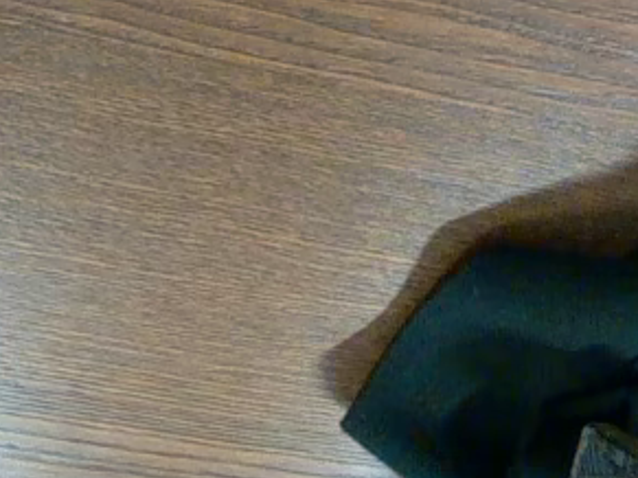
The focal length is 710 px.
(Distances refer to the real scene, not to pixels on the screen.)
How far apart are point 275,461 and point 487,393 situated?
3.20 inches

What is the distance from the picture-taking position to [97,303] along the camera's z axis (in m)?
0.24

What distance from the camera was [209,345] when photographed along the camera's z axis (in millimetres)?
248

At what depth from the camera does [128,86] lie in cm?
21.4

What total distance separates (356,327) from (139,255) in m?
0.08

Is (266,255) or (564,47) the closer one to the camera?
(564,47)

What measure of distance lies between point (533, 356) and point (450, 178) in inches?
2.41

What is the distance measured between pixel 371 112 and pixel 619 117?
7.4 centimetres

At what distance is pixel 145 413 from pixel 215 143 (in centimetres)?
10.5

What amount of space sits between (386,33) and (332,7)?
1.8cm

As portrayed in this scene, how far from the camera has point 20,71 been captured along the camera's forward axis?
21.0 cm

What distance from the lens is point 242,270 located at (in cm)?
23.8

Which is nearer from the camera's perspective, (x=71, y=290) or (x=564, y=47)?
(x=564, y=47)

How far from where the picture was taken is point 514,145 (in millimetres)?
227

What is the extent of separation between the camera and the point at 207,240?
23.3 cm

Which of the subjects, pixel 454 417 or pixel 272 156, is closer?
pixel 272 156

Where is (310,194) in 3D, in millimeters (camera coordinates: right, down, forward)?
(-3, -14, 229)

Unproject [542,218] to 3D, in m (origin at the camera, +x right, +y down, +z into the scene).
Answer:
(0.070, -0.007, 0.235)

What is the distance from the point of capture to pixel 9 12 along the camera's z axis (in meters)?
0.20

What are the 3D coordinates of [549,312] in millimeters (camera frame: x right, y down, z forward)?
(69, 22, 226)

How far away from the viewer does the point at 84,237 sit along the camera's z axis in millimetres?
231
